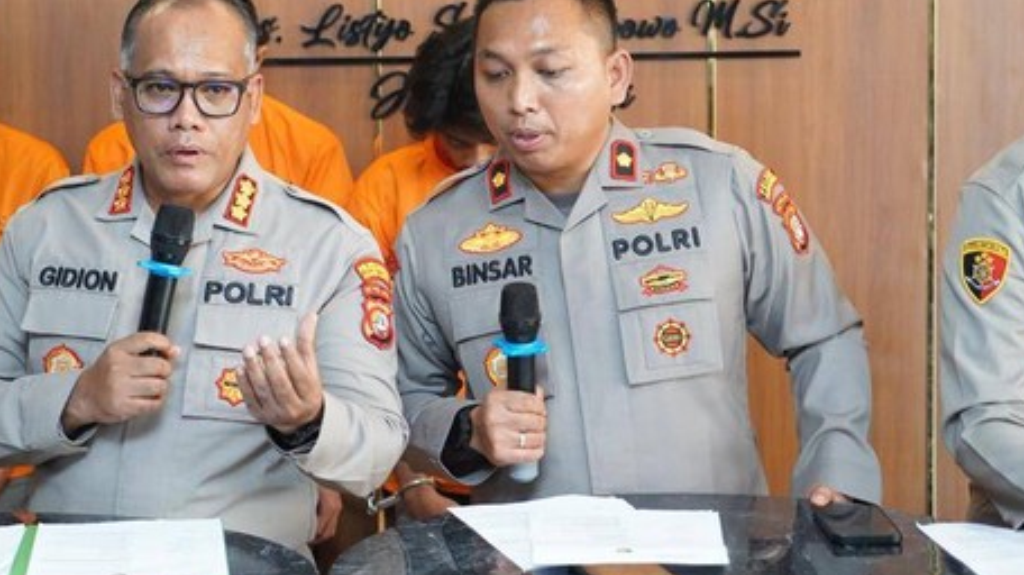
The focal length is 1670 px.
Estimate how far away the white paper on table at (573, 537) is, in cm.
232.6
